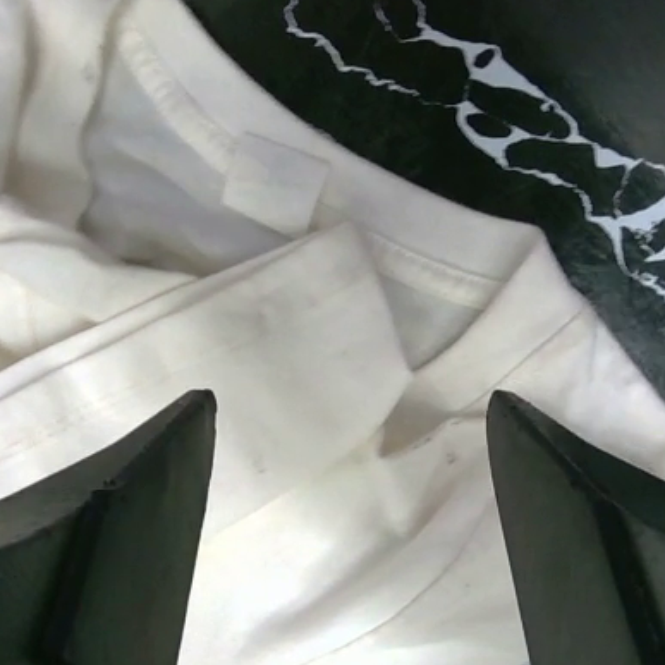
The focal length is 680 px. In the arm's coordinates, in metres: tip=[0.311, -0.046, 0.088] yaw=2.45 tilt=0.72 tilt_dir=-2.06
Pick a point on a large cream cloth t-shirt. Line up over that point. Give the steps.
Large cream cloth t-shirt: pixel (138, 236)
Where the gripper would land: (389, 349)
Offset right in the image ≈ -0.087 m
Offset up in the image ≈ 0.037 m
Image right, in the arm's axes = (cos(yaw), sin(yaw)) = (cos(2.45), sin(2.45)) = (-0.770, 0.638)
Image up, in the arm's axes = (-sin(yaw), cos(yaw)) = (-0.638, -0.770)
Move = offset right * image right + offset up * image up = -0.087 * (-0.770, 0.638) + 0.037 * (-0.638, -0.770) = (0.043, -0.084) m
Goal = tip + move = (0.311, -0.046) + (0.043, -0.084) = (0.354, -0.130) m
Distance to move = sqrt(0.043^2 + (-0.084)^2) = 0.094 m
Lined up before the move (within 0.02 m)? 0.094 >= 0.02, so no
